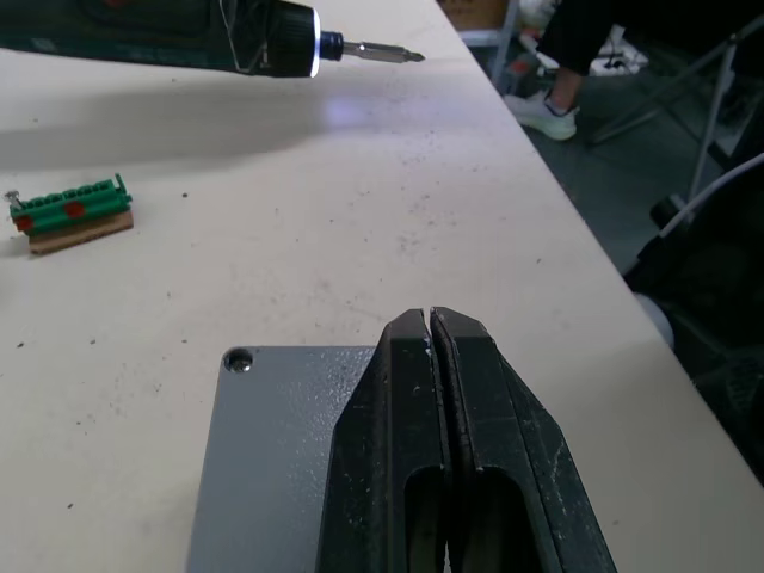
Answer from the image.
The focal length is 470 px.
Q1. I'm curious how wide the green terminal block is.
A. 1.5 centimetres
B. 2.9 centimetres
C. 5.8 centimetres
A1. A

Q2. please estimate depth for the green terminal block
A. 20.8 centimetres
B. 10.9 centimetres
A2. A

